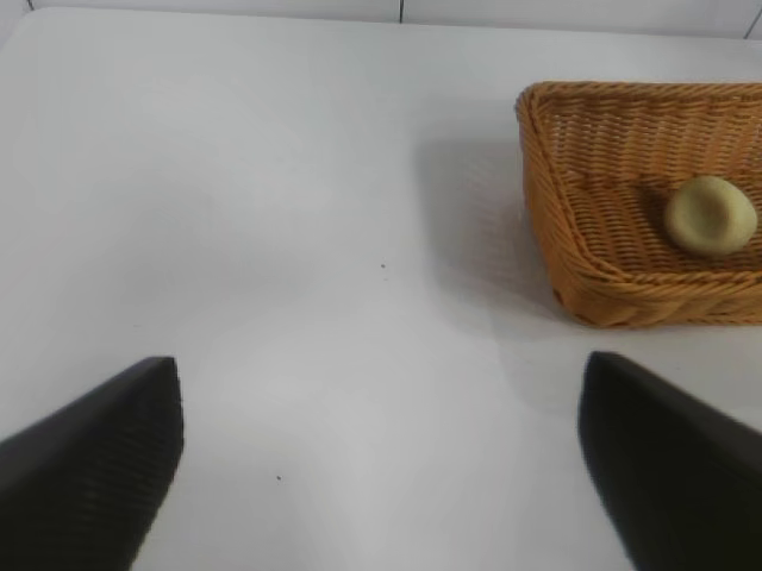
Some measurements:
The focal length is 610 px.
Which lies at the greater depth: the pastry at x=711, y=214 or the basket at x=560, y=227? The pastry
